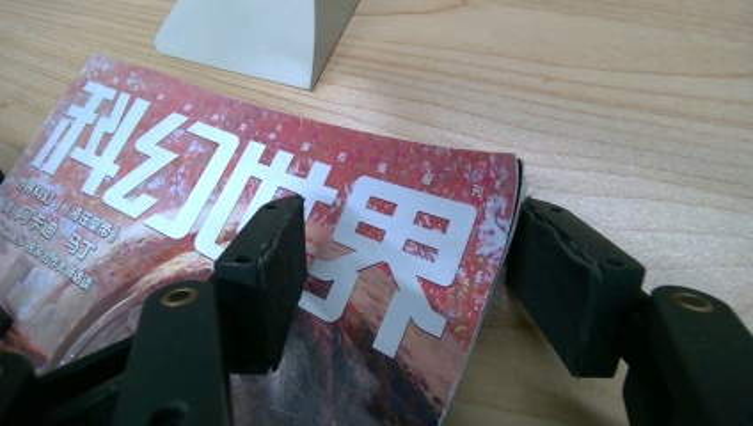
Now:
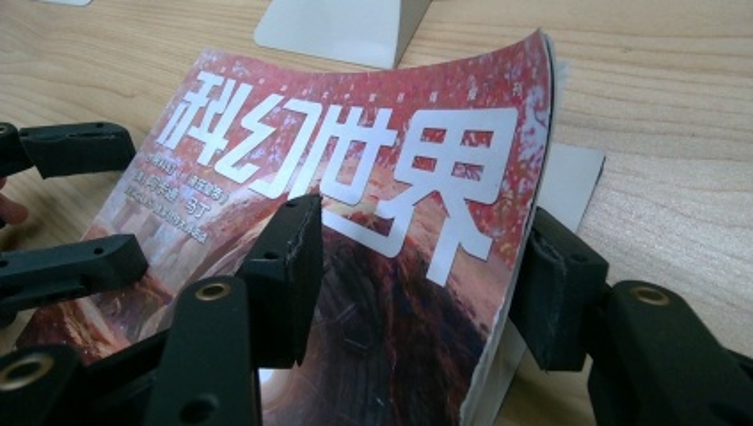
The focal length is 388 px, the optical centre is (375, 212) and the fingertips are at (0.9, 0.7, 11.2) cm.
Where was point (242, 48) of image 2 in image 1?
[140, 56]
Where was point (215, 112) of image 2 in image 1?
[105, 131]
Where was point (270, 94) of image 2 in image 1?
[171, 113]
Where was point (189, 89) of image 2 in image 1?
[73, 102]
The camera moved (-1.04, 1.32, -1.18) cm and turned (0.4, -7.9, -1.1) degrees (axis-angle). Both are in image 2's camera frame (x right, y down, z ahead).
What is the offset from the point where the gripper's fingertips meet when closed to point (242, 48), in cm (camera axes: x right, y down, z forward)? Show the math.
Match in image 1: (140, 56)
Lens distortion: small
Corrected for the turn = (140, 56) rotated by (-0.4, 7.9, 1.1) degrees = (211, 66)
Shift in x = 211 - 242 = -31 px
Pixels from centre = 211 - 375 = -164 px
Depth = (focal length · move right - pixels from centre · move ahead) / shift = (388 · (-1.04) - (-164) · (-1.18)) / (-31) = (-403.52 - 193.52) / (-31) = -597.04 / (-31) = 19.3 cm
Right of the camera = (x - centre x) · depth / focal length = (242 - 375) · 19.3 / 388 = -6.6 cm
Down from the camera = (y - centre y) · depth / focal length = (48 - 212) · 19.3 / 388 = -8.2 cm
Offset = (right, down, depth) - fingertips = (-6.6, -8.2, 19.3) - (0.9, 0.7, 11.2) = (-7.5, -8.9, 8.1) cm
Between the fingers? no
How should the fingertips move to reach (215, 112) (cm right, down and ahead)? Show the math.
Match in image 1: (105, 131)
Lens distortion: small
Corrected for the turn = (105, 131) rotated by (-0.4, 7.9, 1.1) degrees = (180, 136)
Shift in x = 180 - 215 = -35 px
Pixels from centre = 180 - 375 = -195 px
Depth = (focal length · move right - pixels from centre · move ahead) / shift = (388 · (-1.04) - (-195) · (-1.18)) / (-35) = (-403.52 - 230.1) / (-35) = -633.62 / (-35) = 18.1 cm
Right of the camera = (x - centre x) · depth / focal length = (215 - 375) · 18.1 / 388 = -7.5 cm
Down from the camera = (y - centre y) · depth / focal length = (112 - 212) · 18.1 / 388 = -4.7 cm
Offset = (right, down, depth) - fingertips = (-7.5, -4.7, 18.1) - (0.9, 0.7, 11.2) = (-8.4, -5.4, 6.9) cm
Between the fingers? no
